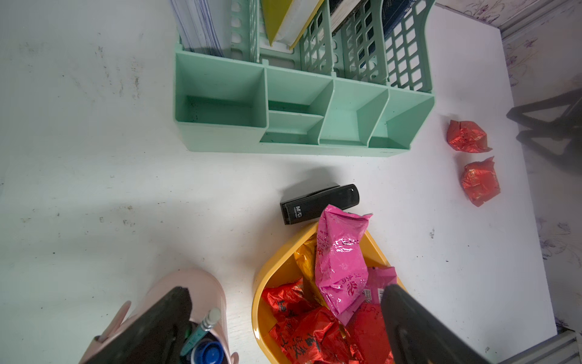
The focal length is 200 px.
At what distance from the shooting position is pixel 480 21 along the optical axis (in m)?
0.516

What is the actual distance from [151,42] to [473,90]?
64.3 centimetres

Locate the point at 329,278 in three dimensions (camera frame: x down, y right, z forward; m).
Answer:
(0.098, 0.044, 0.215)

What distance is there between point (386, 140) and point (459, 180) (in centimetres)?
19.5

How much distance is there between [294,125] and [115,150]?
21.4 cm

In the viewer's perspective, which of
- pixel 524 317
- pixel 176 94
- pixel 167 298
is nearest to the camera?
pixel 167 298

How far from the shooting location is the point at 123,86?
0.245 meters

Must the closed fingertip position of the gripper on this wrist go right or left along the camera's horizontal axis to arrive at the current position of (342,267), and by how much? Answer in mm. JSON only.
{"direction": "right", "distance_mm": 56}

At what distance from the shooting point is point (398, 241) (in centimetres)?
34.6

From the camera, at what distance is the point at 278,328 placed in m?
0.227

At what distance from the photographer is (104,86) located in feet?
0.782

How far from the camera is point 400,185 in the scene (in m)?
0.364

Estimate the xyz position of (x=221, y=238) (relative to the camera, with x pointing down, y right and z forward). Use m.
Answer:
(0.070, -0.084, 0.259)

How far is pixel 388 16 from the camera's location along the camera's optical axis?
27.8 cm

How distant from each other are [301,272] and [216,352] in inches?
5.71

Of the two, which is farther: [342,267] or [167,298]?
[342,267]

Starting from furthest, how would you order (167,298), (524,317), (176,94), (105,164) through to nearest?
(524,317)
(105,164)
(176,94)
(167,298)

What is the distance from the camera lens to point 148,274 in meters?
0.230

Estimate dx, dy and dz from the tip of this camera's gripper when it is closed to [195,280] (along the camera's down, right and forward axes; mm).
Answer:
(50, -99, 122)

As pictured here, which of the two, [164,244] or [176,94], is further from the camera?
[164,244]

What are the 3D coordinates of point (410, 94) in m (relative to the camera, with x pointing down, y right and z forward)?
(-0.109, 0.168, 0.279)

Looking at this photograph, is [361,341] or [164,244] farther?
[164,244]

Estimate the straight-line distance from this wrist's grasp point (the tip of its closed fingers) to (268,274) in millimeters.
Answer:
120

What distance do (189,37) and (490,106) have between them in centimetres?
65.0

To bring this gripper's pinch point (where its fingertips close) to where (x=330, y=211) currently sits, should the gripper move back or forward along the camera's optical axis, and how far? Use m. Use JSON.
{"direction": "forward", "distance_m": 0.118}

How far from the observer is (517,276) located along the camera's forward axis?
0.438 meters

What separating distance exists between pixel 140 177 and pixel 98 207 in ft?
0.160
